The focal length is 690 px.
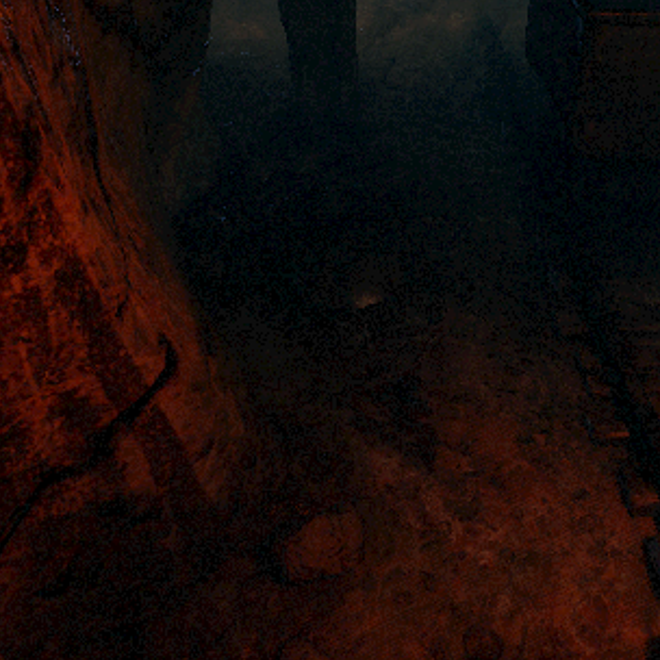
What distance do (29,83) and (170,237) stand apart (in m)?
1.90

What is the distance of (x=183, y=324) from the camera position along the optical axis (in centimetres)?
257

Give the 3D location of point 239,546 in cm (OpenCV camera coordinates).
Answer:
(-31, 80, 272)

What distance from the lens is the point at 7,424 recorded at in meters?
2.02

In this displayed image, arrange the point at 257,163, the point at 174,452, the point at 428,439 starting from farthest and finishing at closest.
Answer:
the point at 257,163
the point at 428,439
the point at 174,452

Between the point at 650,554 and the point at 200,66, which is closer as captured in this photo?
the point at 650,554

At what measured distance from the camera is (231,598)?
8.55ft

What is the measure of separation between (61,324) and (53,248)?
207mm

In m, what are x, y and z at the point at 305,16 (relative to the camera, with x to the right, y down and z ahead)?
(-0.15, -2.32, 5.18)

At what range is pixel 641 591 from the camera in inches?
99.0

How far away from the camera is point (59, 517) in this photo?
2227 mm

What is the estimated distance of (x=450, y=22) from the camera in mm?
7469

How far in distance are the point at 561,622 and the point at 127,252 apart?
78.3 inches

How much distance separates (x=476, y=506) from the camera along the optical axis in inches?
111

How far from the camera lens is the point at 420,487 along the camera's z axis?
2895 millimetres

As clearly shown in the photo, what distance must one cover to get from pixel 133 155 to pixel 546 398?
2.25m

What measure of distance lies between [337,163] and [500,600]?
3.65 m

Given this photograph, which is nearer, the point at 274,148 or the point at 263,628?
the point at 263,628

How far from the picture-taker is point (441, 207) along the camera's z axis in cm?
447

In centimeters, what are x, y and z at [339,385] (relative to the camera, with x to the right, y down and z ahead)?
(8, 27, 349)

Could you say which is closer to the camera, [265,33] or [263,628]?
[263,628]

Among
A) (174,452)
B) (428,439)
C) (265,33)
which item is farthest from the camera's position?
(265,33)

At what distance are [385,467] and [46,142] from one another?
5.81 feet
